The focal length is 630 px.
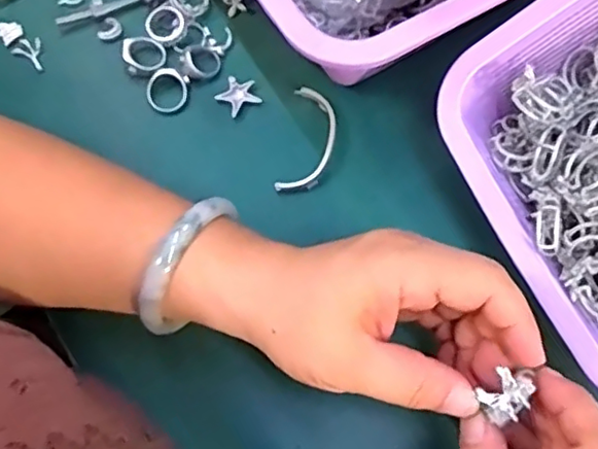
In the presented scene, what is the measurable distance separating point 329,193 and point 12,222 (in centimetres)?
16.1

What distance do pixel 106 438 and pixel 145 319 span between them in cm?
5.3

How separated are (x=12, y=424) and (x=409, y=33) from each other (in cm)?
23.1

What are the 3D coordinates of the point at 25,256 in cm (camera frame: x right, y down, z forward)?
(-11.9, 1.4, 28.2)

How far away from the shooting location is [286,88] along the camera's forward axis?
37.6cm

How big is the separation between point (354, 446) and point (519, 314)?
13.0 cm

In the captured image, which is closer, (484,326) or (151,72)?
(484,326)

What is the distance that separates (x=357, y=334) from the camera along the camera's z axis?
0.789 ft

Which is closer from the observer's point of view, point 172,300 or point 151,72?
point 172,300

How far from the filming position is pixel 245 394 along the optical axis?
13.13 inches

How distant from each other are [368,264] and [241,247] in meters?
0.061

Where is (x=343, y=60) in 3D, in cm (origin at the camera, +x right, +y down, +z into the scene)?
(2.1, -7.8, 29.9)

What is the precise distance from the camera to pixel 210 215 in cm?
28.2

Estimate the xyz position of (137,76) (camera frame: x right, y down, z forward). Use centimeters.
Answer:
(-9.4, -8.6, 37.5)

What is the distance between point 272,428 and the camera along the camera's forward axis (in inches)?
12.96

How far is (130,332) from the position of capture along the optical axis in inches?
12.90

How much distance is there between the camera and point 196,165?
1.190 ft

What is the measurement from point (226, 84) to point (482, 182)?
162 mm

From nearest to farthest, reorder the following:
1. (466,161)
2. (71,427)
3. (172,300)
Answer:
(71,427) → (172,300) → (466,161)

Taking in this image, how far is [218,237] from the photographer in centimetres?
27.6

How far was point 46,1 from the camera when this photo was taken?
1.294ft

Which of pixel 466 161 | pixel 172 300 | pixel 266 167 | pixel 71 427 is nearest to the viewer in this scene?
pixel 71 427

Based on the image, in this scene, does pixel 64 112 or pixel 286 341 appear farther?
pixel 64 112
